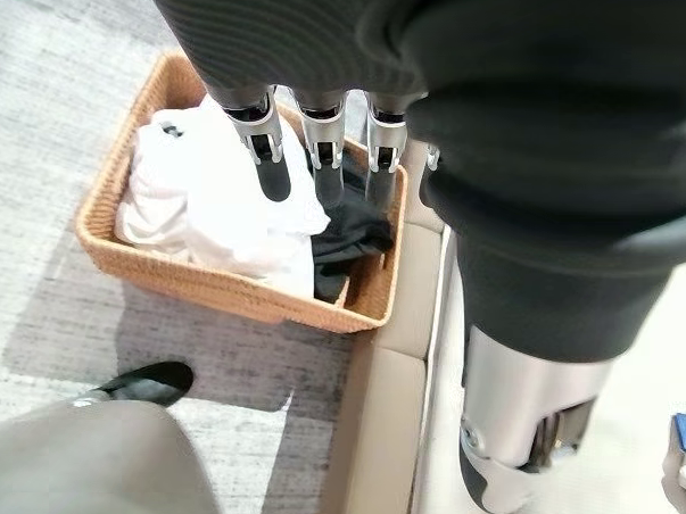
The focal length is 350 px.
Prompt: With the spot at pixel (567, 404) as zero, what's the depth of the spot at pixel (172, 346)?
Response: 48.5 centimetres

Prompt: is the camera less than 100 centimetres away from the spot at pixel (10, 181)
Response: yep

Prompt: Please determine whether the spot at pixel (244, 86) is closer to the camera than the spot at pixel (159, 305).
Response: yep

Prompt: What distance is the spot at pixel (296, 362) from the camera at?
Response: 62.1 centimetres

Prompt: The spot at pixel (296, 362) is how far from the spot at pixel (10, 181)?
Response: 51.7 centimetres

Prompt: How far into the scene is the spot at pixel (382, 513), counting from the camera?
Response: 38.4 centimetres

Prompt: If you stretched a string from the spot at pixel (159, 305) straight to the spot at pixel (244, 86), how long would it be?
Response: 54.7 centimetres

